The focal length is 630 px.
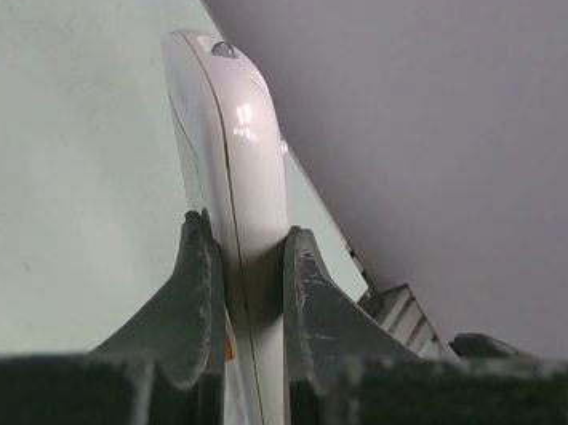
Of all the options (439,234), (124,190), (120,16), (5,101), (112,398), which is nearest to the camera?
(112,398)

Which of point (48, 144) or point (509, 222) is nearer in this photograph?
point (48, 144)

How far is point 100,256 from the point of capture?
1.603 ft

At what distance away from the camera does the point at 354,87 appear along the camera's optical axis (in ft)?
2.495

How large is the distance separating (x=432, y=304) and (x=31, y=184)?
1.766ft

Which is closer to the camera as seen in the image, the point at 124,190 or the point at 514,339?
the point at 124,190

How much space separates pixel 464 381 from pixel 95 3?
2.065ft

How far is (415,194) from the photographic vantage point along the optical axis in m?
0.776

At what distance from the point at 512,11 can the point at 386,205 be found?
27.6cm

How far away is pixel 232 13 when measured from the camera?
0.798 m

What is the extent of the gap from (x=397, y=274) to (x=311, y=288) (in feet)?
2.419

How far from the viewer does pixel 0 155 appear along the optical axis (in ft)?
1.491

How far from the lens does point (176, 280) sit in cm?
11.1

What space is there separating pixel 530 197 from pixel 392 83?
0.203 meters

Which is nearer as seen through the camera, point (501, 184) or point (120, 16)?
point (120, 16)

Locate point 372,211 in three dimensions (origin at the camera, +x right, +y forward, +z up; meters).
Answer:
(0.112, 0.811, 0.002)

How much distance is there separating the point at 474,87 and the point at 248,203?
62.9 centimetres

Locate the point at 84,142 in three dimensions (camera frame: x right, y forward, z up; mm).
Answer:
(-168, 518, 59)

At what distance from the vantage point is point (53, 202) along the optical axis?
47.5 centimetres

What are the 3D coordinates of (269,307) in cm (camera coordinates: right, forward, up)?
(-0.3, 13.5, -2.0)

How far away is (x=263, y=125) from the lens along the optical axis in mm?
125

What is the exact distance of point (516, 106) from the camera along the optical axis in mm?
685

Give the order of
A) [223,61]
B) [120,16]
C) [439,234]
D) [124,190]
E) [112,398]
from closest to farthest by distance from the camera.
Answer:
[112,398], [223,61], [124,190], [120,16], [439,234]
